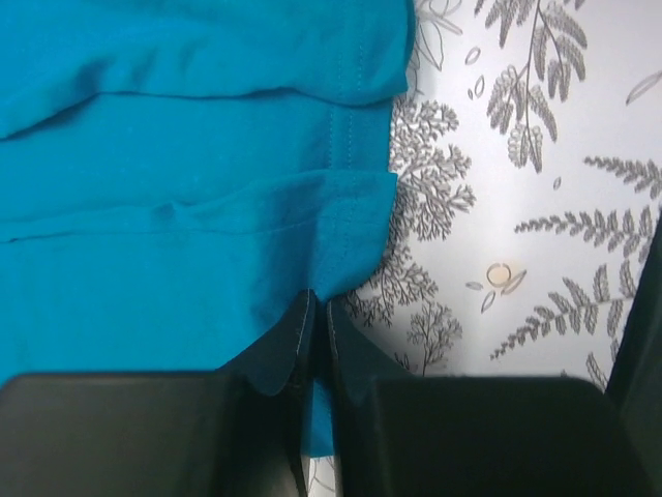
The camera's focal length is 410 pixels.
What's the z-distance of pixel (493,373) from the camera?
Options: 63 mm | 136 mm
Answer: 136 mm
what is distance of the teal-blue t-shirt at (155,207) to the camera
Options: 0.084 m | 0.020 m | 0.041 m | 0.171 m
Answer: 0.171 m
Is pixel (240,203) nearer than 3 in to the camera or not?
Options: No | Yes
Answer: No
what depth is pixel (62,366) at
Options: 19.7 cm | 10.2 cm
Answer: 19.7 cm
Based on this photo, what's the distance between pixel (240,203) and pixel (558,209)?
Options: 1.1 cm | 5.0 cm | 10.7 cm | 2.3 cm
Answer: 10.7 cm
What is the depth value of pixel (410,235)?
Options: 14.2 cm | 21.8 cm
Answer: 14.2 cm
